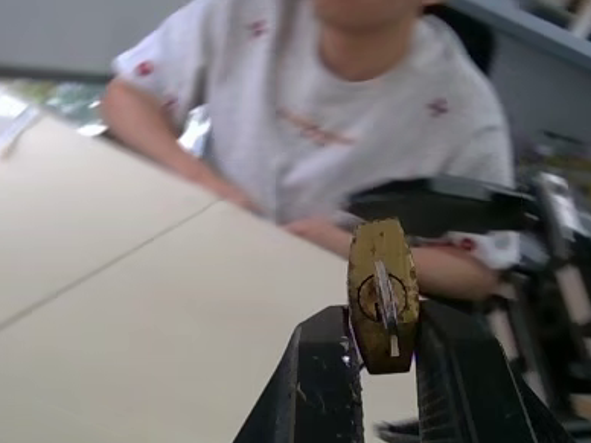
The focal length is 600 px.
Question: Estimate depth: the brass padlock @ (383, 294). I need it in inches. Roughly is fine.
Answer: Its depth is about 4in.

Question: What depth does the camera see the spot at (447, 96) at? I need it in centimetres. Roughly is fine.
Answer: Somewhere near 83cm.

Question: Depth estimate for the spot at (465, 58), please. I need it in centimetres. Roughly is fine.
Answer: Approximately 86cm.

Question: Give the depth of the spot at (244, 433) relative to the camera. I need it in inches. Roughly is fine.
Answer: About 3in.

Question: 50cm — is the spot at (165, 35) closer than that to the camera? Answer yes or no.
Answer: No

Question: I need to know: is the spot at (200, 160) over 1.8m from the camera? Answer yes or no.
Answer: No

